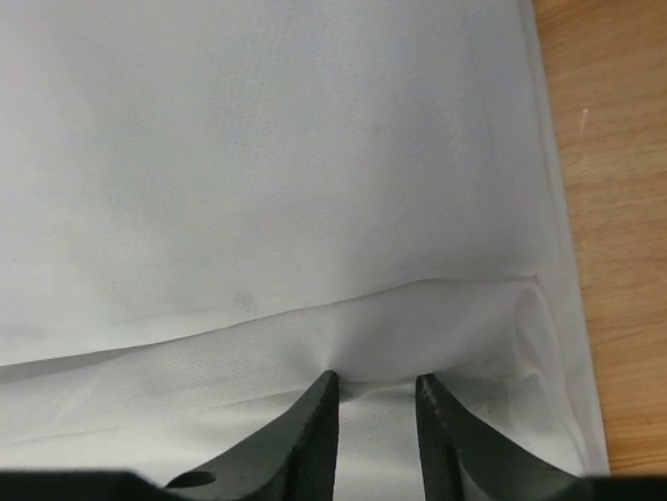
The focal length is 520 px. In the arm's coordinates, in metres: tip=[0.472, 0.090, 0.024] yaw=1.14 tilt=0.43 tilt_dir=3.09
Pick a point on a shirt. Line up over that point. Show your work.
Shirt: pixel (255, 173)
Where the gripper would land: (378, 385)
Offset right in the image ≈ -0.031 m
Offset up in the image ≈ 0.060 m
Image right, in the arm's axes = (cos(yaw), sin(yaw)) = (cos(1.14), sin(1.14)) = (0.418, 0.909)
Image up, in the arm's axes = (-sin(yaw), cos(yaw)) = (-0.909, 0.418)
Move = offset right * image right + offset up * image up = -0.031 * (0.418, 0.909) + 0.060 * (-0.909, 0.418) = (-0.067, -0.003) m
Target = tip + move = (0.472, 0.090) + (-0.067, -0.003) = (0.405, 0.087) m
Length of the move = sqrt((-0.067)^2 + (-0.003)^2) = 0.067 m
Lined up before the move (within 0.02 m)? 0.067 >= 0.02, so no
